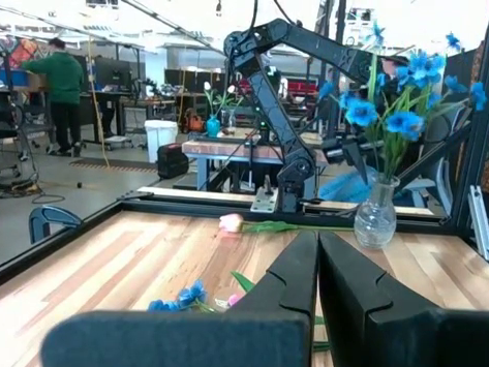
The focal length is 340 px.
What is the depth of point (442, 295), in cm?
48.3
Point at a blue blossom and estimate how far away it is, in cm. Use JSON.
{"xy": [361, 113], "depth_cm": 56.0}
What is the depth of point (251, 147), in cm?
165.0
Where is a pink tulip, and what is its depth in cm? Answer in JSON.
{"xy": [232, 220], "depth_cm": 64.4}
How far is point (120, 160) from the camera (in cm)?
474.4
